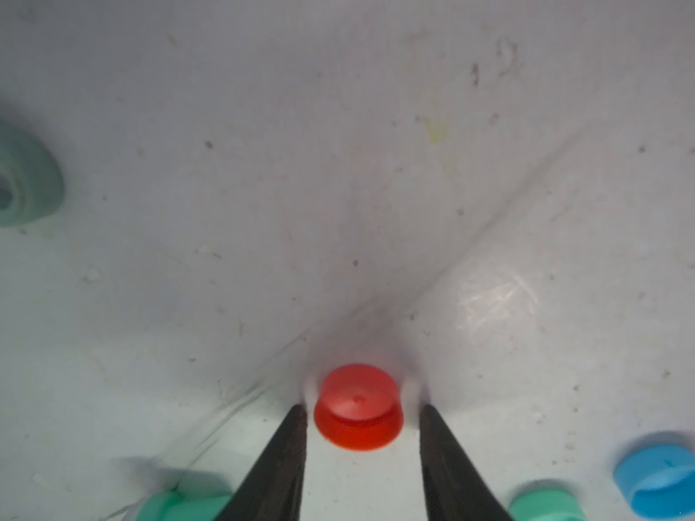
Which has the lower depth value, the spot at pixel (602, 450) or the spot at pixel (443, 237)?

The spot at pixel (443, 237) is nearer.

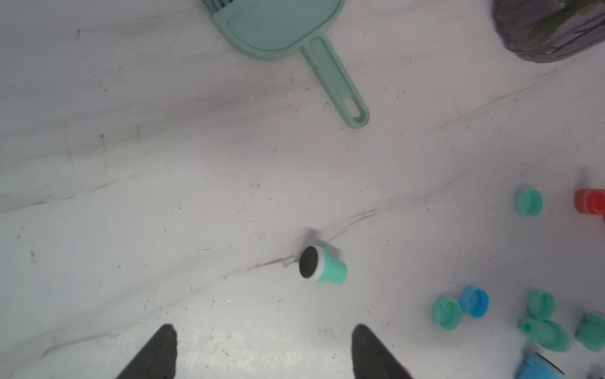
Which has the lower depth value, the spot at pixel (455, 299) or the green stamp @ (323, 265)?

The green stamp @ (323, 265) is nearer.

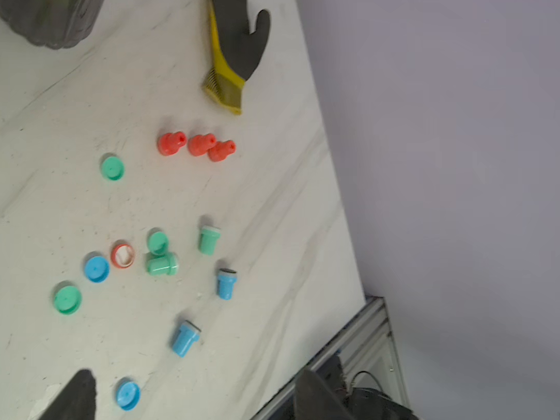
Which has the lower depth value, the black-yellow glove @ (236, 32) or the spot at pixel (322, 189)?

The black-yellow glove @ (236, 32) is nearer.

